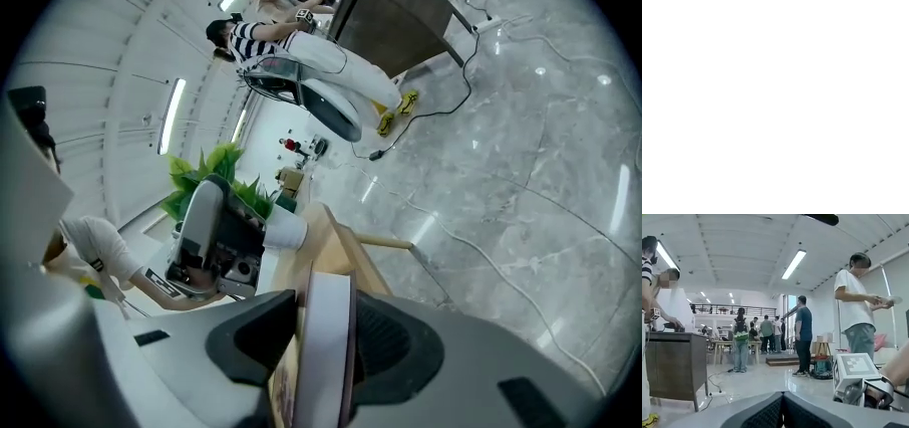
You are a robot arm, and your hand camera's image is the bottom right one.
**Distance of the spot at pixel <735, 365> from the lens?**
2.43 meters

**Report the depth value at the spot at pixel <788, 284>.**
4.21 meters

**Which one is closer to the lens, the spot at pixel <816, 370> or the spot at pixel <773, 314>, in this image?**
the spot at pixel <816, 370>

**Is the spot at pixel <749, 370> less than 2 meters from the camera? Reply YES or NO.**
NO

